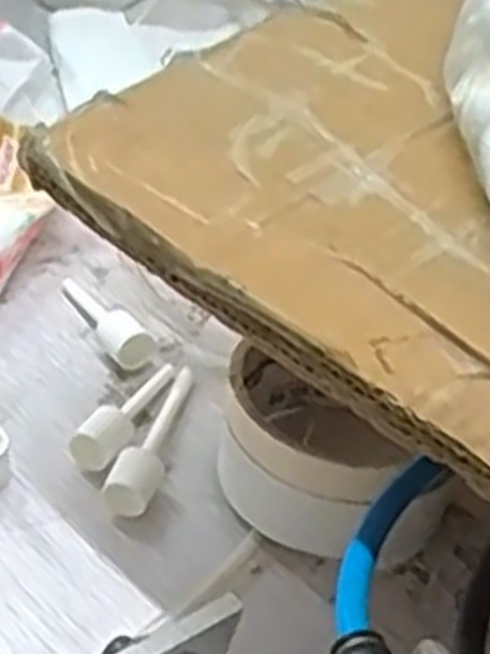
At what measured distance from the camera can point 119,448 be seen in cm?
41.8

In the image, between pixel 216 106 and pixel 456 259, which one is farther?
pixel 216 106

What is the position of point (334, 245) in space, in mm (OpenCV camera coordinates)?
(24, -22, 308)

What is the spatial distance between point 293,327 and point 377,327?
21mm

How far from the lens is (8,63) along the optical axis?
0.53 meters

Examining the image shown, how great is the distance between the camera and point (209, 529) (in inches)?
16.15

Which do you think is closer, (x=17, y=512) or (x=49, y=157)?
(x=49, y=157)

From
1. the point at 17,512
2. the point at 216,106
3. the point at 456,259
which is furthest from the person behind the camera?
the point at 17,512

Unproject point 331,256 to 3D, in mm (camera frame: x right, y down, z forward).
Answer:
(23, -19, 303)

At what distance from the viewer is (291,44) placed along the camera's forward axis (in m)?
0.39

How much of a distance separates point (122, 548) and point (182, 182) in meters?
0.15

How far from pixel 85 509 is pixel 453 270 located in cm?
18.7

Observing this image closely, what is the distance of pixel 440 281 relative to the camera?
0.972 feet

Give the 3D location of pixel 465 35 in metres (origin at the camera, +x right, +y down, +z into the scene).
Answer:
(0.064, -0.085, 0.342)

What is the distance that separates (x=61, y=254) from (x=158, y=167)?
0.20 metres

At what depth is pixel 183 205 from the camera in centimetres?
32.1

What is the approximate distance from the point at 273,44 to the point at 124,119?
71mm

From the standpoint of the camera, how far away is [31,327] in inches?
19.24

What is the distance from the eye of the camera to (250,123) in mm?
353

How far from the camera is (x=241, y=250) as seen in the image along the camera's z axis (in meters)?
0.31

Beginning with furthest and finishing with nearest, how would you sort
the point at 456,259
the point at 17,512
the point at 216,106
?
the point at 17,512 > the point at 216,106 > the point at 456,259

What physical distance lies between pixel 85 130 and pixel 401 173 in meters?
0.10
